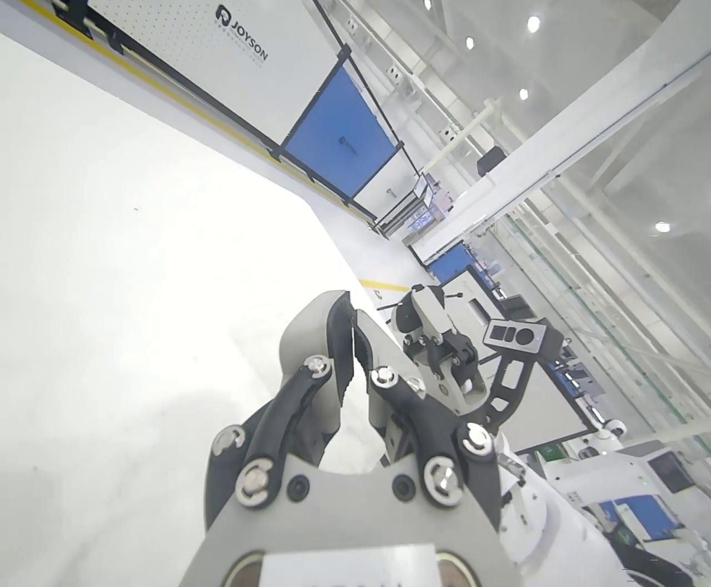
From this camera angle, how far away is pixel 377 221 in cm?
368.2

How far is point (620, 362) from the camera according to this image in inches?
151.22

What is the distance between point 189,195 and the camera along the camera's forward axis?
328 mm

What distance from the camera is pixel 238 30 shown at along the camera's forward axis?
1.523 m

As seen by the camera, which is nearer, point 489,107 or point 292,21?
point 292,21

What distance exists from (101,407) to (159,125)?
1.315 ft

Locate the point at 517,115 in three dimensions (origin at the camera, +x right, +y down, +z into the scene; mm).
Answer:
(2700, -3145, 3971)

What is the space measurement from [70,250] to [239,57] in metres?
2.251

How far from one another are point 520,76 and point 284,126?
381.1cm

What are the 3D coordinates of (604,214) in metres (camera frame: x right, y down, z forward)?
(3.781, -1.434, 3.649)

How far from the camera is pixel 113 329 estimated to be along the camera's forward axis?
183mm

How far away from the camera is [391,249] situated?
347.7 centimetres

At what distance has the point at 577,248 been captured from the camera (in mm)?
4109

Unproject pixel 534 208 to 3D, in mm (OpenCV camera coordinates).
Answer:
(3187, -1771, 4312)

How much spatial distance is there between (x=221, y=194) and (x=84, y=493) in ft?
1.245

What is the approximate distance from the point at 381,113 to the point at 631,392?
17.522 feet

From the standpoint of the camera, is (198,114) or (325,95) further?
(325,95)

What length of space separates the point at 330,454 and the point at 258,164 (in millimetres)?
2277

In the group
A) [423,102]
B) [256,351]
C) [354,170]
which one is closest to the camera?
[256,351]

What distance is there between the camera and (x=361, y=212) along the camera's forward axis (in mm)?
3506

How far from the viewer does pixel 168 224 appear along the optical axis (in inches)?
10.85

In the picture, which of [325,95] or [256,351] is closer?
[256,351]

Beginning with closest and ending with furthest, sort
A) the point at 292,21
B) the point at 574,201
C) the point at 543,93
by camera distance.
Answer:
the point at 292,21 < the point at 543,93 < the point at 574,201
